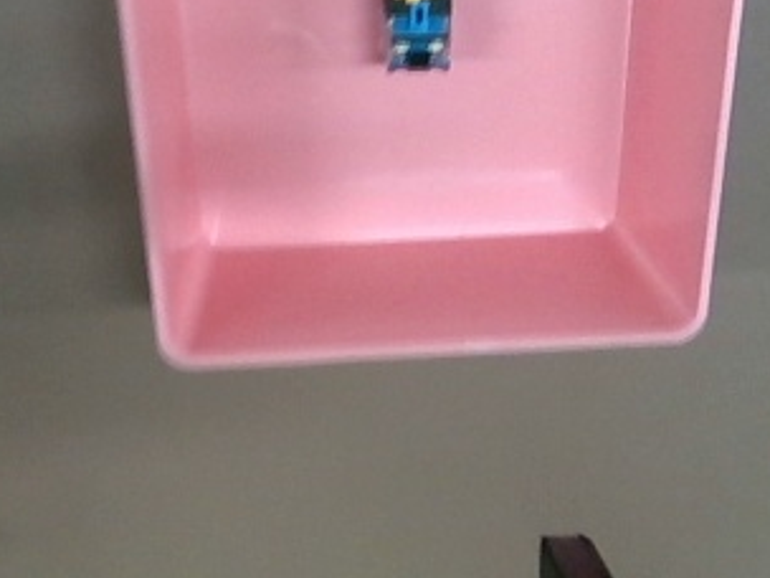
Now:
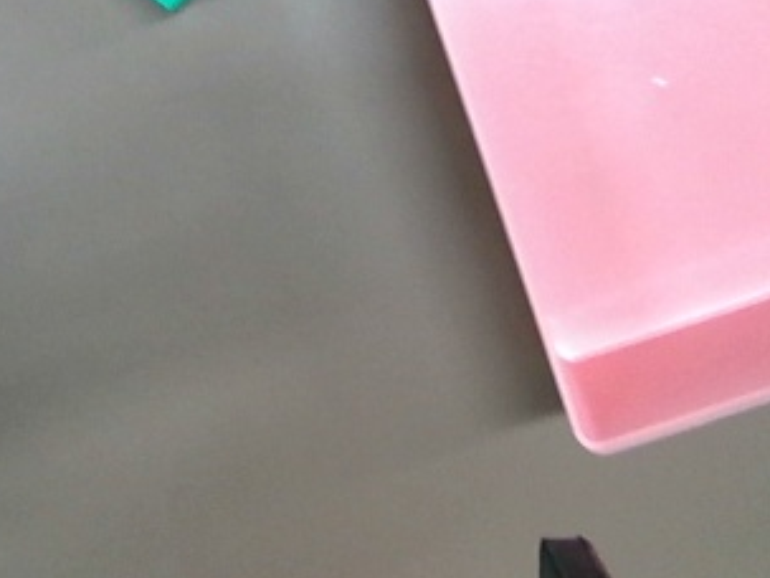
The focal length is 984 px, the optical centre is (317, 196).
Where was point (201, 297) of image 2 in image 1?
out of view
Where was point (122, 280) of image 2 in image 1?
out of view
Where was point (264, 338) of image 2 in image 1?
out of view
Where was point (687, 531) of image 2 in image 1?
[303, 464]
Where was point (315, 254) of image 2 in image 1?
out of view
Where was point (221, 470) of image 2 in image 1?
out of view
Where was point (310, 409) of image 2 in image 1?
out of view
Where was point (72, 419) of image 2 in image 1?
out of view
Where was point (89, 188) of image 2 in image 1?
out of view
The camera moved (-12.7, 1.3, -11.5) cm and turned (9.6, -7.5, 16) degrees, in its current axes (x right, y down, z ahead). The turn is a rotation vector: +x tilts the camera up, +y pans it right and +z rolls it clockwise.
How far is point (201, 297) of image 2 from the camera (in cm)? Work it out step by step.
Same point in image 1: out of view, so can't triangulate
Depth ≈ 62.5 cm
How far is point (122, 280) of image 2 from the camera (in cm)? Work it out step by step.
Same point in image 1: out of view, so can't triangulate
Depth ≈ 62.4 cm
